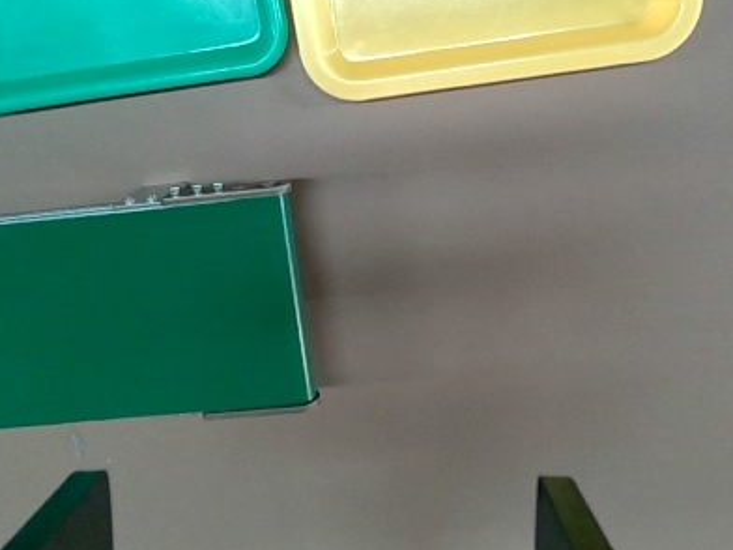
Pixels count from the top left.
Along the viewing direction, how far away is the surface at column 358, row 509? Use a full sentence.

In this image, the depth of the surface at column 358, row 509 is roughly 62.4 centimetres.

What's the as-the-crow-flies distance from the surface at column 25, row 405 to the surface at column 427, row 515? Use a full sentence.

The actual distance between the surface at column 25, row 405 and the surface at column 427, row 515 is close to 33.0 centimetres.

what depth is the surface at column 427, row 515 at
Use a full sentence.

The photo places the surface at column 427, row 515 at a depth of 62.4 centimetres.

In terms of distance from the camera, does the surface at column 711, row 530 exceed the surface at column 92, row 223? Reply YES or NO.

YES

From this vantage point, how far off is the surface at column 25, row 405? Use a full sentence.

The photo places the surface at column 25, row 405 at a depth of 52.0 centimetres.

How far away from the viewer does the surface at column 264, row 300 sit? Use a full sentence.

From the viewpoint of this photo, the surface at column 264, row 300 is 49.0 centimetres away.

Give me the depth of the surface at column 143, row 77. Use a full sentence.

Measured from the camera, the surface at column 143, row 77 is 49.1 centimetres away.

